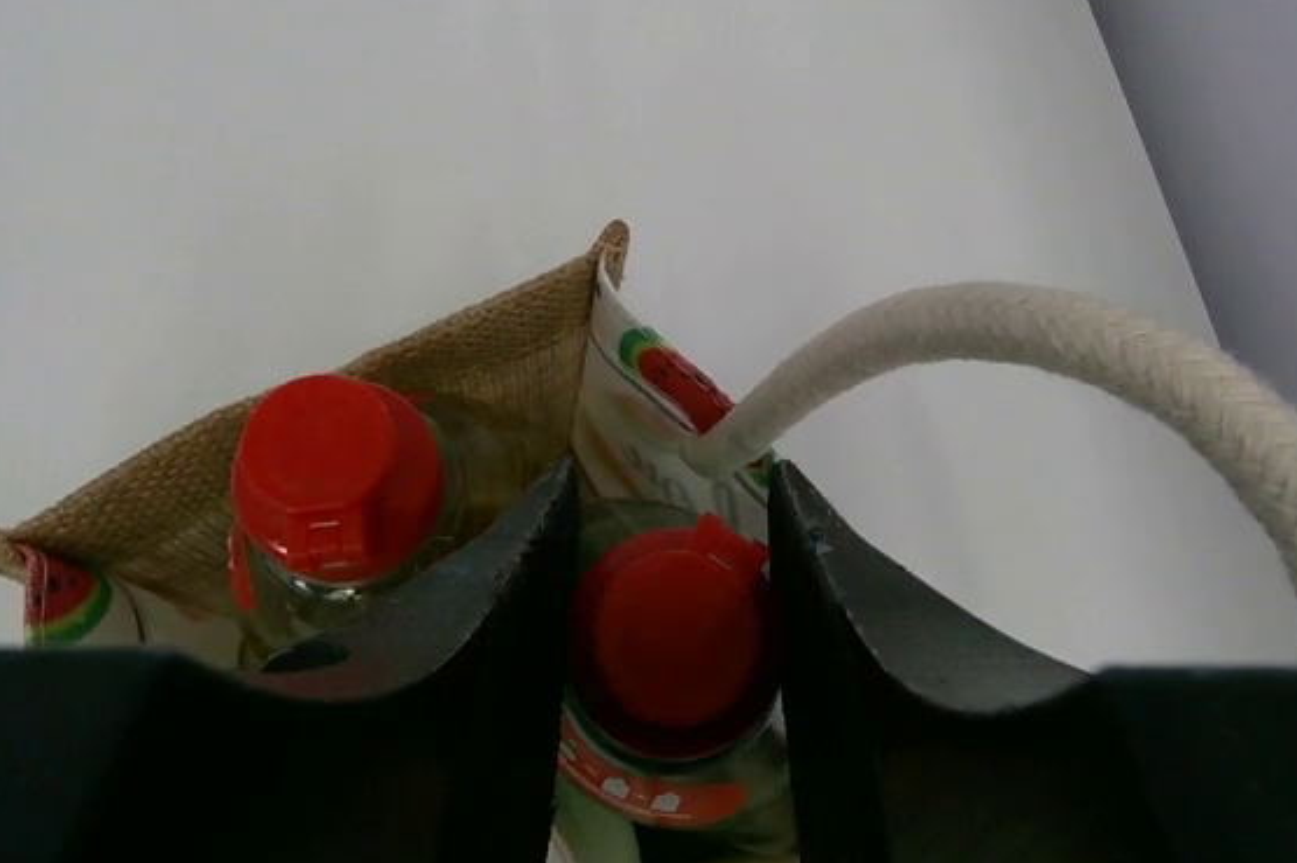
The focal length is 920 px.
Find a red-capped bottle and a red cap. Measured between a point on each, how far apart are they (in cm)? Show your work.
Red-capped bottle: at (675, 738), depth ≈ 11.3 cm
Red cap: at (337, 474), depth ≈ 12.7 cm
Offset in the image plane ≈ 5.7 cm
Depth offset = 12.7 - 11.3 = 1.4 cm
Distance = √(offset in the image plane² + depth offset²) = √(5.7² + 1.4²) = 5.9 cm
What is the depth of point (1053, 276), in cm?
40.7
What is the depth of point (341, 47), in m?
0.396
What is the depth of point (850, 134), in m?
0.421
